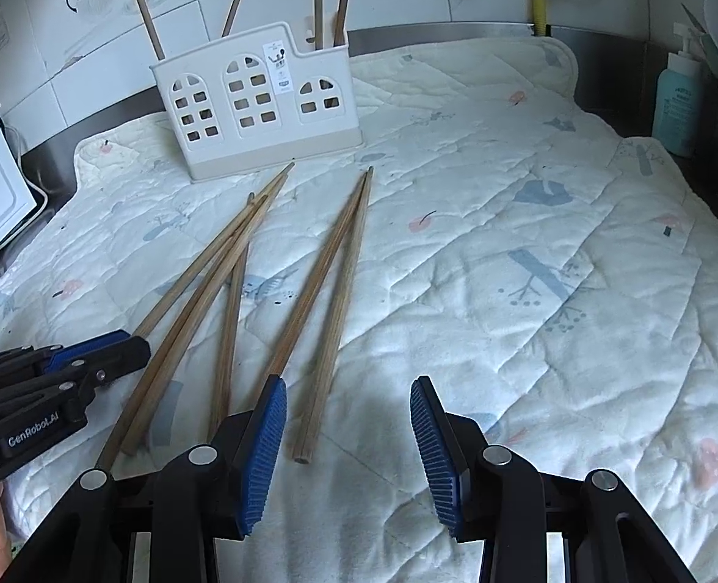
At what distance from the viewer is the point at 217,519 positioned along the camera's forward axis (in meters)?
0.059

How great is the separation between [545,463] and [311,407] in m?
0.093

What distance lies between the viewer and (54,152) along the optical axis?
0.505 meters

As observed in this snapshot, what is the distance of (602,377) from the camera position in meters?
0.132

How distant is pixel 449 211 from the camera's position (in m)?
0.243

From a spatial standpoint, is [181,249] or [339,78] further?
[339,78]

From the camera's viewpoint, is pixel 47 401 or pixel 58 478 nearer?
pixel 47 401

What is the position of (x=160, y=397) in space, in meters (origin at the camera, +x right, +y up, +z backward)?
(-0.097, -0.052, -0.161)

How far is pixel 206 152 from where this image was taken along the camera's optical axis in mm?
349

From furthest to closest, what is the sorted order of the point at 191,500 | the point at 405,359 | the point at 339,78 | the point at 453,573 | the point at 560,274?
1. the point at 339,78
2. the point at 560,274
3. the point at 405,359
4. the point at 453,573
5. the point at 191,500

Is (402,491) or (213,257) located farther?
(213,257)

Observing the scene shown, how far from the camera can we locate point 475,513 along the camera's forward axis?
0.068 m

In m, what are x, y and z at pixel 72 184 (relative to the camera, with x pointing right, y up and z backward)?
(-0.550, 0.209, -0.549)

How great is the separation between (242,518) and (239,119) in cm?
35.1

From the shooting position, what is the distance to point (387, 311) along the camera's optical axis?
184mm

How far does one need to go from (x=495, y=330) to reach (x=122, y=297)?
244 mm

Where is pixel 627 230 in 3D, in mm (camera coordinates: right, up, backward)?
(176, 39, -197)

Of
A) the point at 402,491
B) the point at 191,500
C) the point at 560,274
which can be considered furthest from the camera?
the point at 560,274

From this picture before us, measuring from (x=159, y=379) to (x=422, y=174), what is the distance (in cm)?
24.1

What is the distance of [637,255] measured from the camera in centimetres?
18.0

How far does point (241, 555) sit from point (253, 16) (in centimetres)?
56.0

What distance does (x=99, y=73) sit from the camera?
0.427 metres

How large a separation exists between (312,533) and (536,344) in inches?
4.72
